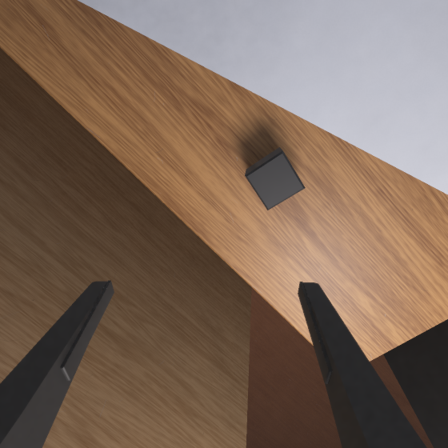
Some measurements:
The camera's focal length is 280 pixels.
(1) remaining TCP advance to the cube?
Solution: 9.7 cm.
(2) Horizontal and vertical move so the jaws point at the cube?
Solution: Right 4.2 cm / up 1.2 cm.
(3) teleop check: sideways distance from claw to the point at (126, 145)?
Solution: Left 7.5 cm.
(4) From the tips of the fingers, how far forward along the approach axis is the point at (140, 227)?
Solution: 31.3 cm.
